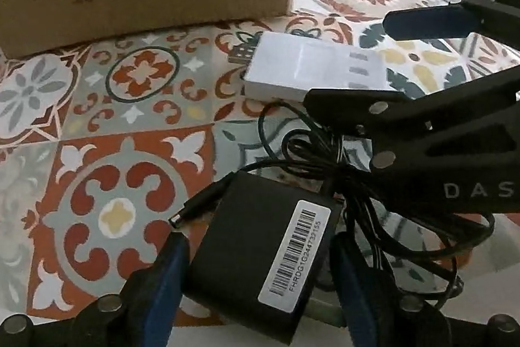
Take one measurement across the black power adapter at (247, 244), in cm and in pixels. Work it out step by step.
Real size: about 3.9 cm
Edges: (208, 228), (316, 274)
Apparent size = sqrt((316 - 208)^2 + (274 - 228)^2) = 117 px
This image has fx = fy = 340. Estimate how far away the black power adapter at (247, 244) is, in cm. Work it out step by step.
Depth = focal length * real size / apparent size = 340 * 3.9 / 117 = 11.3 cm
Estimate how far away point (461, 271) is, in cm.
12.6
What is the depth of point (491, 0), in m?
0.13
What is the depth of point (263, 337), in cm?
11.5
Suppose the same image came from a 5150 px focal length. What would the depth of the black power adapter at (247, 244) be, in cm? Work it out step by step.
Depth = focal length * real size / apparent size = 5150 * 3.9 / 117 = 171.7 cm
